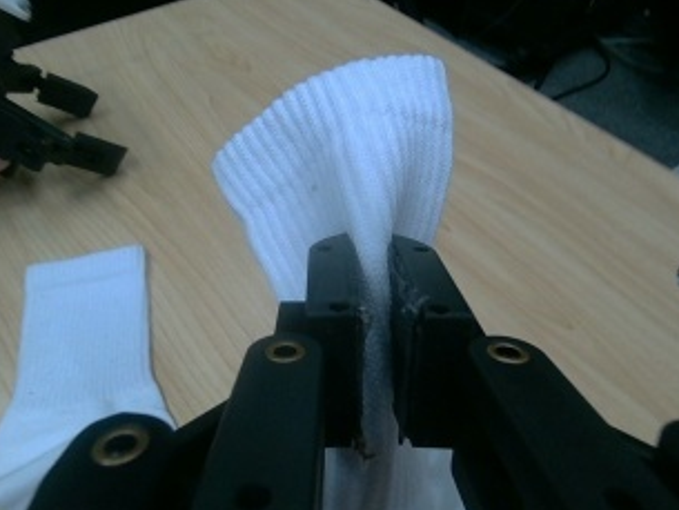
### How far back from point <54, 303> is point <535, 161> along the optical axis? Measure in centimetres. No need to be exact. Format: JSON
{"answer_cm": 11}

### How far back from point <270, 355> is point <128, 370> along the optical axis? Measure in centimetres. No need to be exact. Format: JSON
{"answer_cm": 19}

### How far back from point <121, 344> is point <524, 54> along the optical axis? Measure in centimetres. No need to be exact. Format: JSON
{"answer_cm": 134}

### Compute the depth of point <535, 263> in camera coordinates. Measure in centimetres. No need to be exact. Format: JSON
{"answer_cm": 33}

